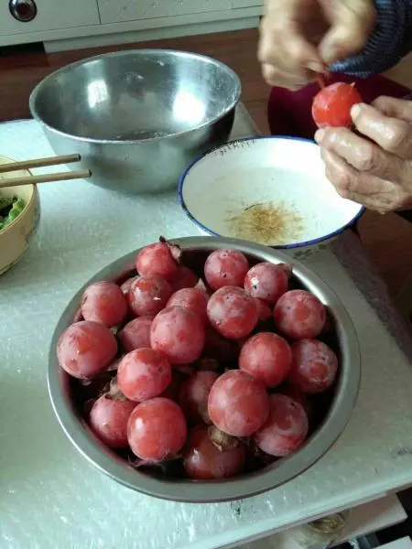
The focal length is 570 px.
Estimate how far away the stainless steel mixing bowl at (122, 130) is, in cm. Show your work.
Opposite edges: (29, 98), (240, 97)
Physical size ≈ 35.8 cm
Size in pixels = √((240 - 29)² + (98 - 97)²) = 211 px
Depth = focal length · physical size / size in pixels = 570 · 35.8 / 211 = 96.7 cm
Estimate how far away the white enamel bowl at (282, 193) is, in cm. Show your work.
Opposite edges: (184, 172), (364, 208)
Physical size ≈ 27.0 cm
Size in pixels = √((364 - 184)² + (208 - 172)²) = 184 px
Depth = focal length · physical size / size in pixels = 570 · 27.0 / 184 = 83.6 cm
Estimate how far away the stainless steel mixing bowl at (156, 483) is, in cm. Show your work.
Opposite edges: (48, 370), (360, 370)
Physical size ≈ 25.3 cm
Size in pixels = 360 - 48 = 312 px
Depth = focal length · physical size / size in pixels = 570 · 25.3 / 312 = 46.2 cm
